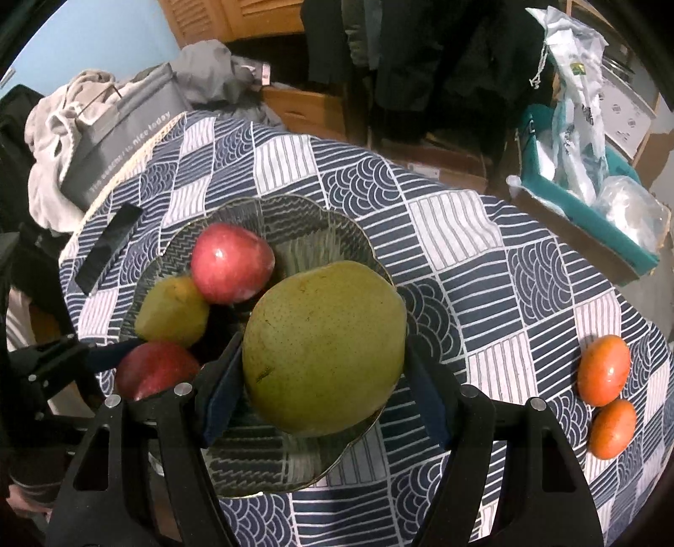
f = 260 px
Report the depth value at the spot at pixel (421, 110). 39.3 cm
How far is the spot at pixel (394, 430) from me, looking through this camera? 14.9 cm
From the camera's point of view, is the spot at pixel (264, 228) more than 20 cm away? Yes
